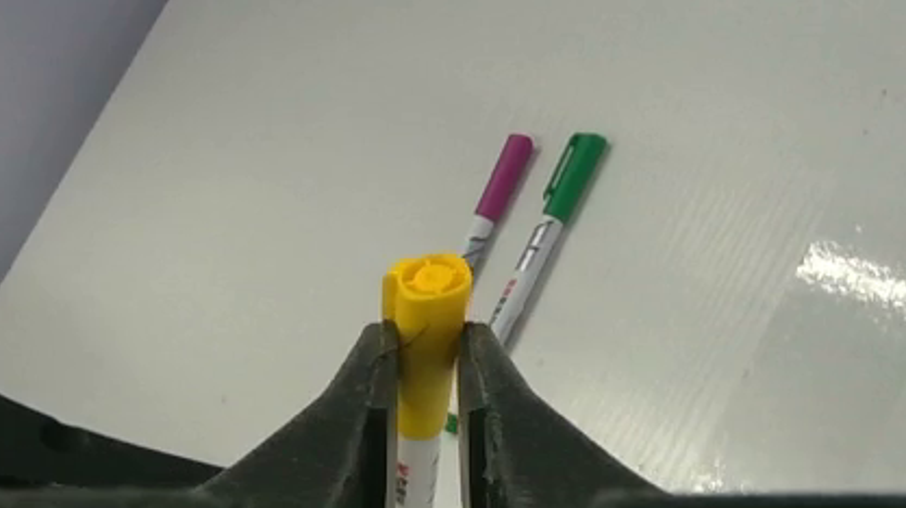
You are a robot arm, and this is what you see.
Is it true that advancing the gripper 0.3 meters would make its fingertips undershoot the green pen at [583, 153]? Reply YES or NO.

NO.

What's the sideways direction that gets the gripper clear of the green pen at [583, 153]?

Left.

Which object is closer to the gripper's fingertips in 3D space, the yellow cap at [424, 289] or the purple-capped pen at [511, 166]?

The yellow cap.

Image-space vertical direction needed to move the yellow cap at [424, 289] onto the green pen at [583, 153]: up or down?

Up.

